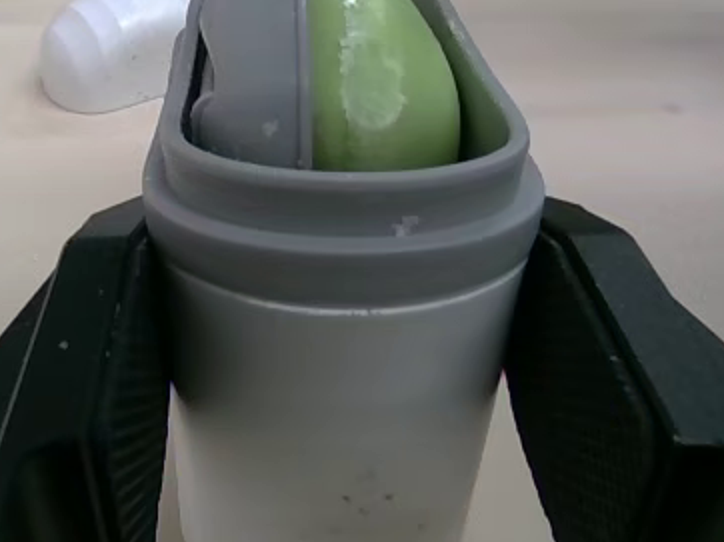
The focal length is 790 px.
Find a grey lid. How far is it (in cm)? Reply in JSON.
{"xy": [251, 111], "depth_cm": 7.7}
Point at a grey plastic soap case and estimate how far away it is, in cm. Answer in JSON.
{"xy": [341, 303], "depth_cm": 7.1}
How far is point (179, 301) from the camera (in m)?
0.079
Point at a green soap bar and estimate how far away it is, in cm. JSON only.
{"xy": [385, 93], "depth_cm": 8.0}
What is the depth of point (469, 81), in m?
0.087
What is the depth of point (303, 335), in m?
0.073
